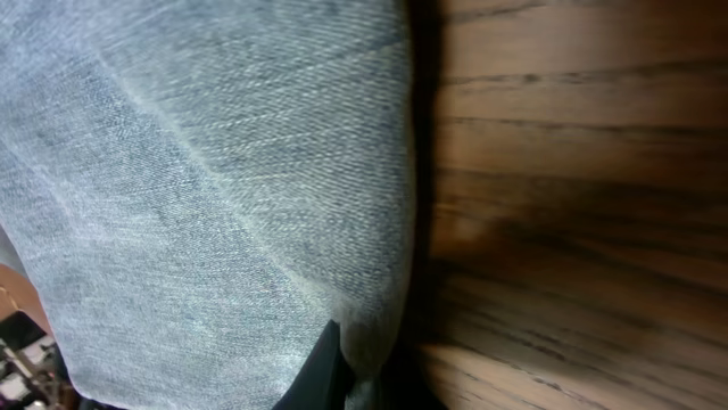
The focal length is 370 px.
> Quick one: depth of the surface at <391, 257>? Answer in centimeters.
7.9
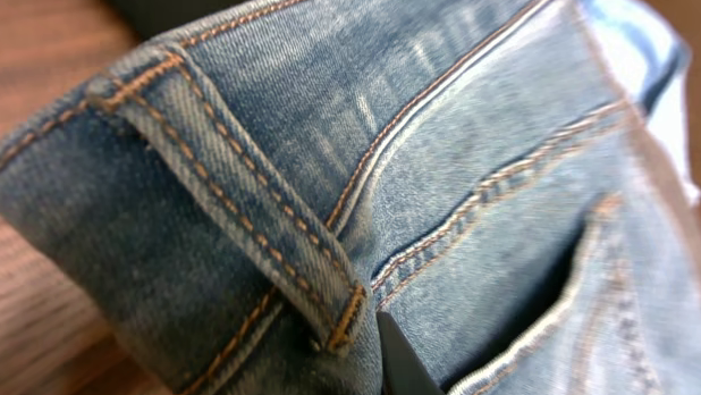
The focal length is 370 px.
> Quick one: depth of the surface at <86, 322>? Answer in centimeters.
9.6
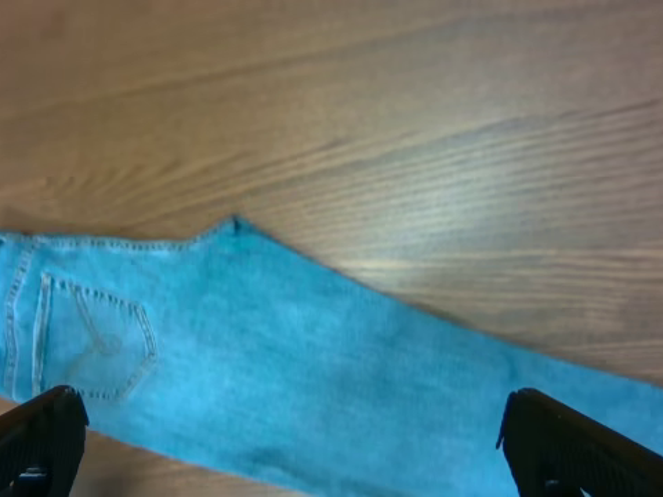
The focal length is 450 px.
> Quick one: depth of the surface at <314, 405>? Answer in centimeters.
44.4
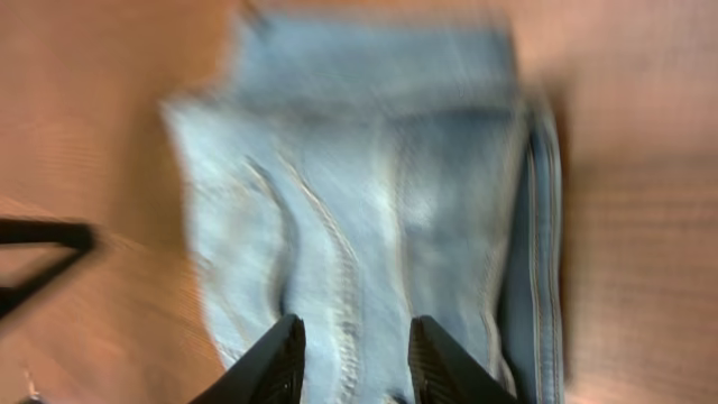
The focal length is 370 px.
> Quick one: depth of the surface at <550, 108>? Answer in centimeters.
16.1
